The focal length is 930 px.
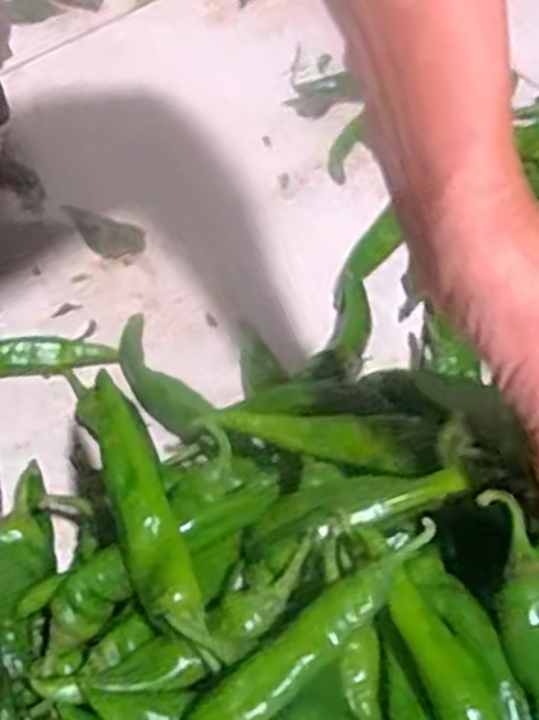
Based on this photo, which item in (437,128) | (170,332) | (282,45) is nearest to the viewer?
(437,128)

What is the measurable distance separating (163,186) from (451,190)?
1.260 ft

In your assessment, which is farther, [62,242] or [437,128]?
[62,242]

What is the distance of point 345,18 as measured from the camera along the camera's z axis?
0.362 meters

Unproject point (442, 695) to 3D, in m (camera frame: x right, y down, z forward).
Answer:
(0.062, 0.122, 0.342)

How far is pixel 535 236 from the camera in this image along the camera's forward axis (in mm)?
346

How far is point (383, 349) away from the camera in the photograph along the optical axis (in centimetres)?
62.7

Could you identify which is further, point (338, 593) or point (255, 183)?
point (255, 183)

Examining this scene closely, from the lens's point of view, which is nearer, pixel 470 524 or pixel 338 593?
pixel 338 593

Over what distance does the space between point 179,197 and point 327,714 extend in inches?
17.35

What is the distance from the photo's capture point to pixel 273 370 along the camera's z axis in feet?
1.948

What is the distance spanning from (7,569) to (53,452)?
0.102m

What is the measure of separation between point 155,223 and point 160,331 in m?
0.094

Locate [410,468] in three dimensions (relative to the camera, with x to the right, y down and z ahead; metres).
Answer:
(0.065, 0.052, 0.448)

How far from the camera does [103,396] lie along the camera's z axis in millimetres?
422

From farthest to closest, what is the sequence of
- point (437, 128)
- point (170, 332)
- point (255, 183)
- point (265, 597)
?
point (255, 183) > point (170, 332) > point (265, 597) > point (437, 128)

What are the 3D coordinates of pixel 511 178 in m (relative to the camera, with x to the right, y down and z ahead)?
(0.084, -0.064, 0.345)

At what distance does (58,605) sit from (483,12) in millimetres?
292

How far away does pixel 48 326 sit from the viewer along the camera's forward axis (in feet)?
1.998

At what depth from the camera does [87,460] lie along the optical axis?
0.548 metres

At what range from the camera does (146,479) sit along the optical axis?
397 millimetres

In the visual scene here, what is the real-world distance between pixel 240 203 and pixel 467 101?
363 mm

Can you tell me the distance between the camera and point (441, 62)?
1.115ft
